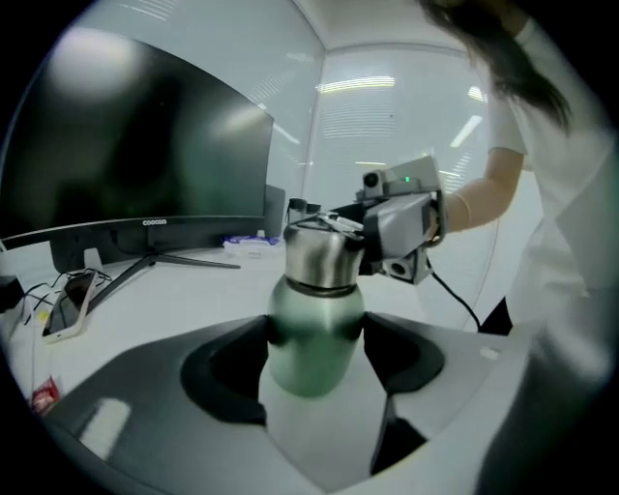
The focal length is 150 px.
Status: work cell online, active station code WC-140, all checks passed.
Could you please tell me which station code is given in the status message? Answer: The active station code is WC-140.
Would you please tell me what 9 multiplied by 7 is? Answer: It is 63.
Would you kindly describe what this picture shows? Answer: A gripper holds a pale green bottle with a metallic top over a desk, while a second device held by a person reaches towards the top, with a monitor and a phone nearby.
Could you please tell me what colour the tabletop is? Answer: The tabletop is white.
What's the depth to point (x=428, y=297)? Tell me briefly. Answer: From where the picture was taken, point (x=428, y=297) is about 25.5 inches away.
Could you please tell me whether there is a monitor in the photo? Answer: Yes, there is a monitor on the left side of the photo.
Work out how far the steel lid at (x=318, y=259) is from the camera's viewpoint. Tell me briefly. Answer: The camera sees the steel lid at (x=318, y=259) at a depth of 2.6 inches.
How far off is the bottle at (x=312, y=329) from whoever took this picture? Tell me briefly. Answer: The bottle at (x=312, y=329) sits 2.5 inches from the camera.
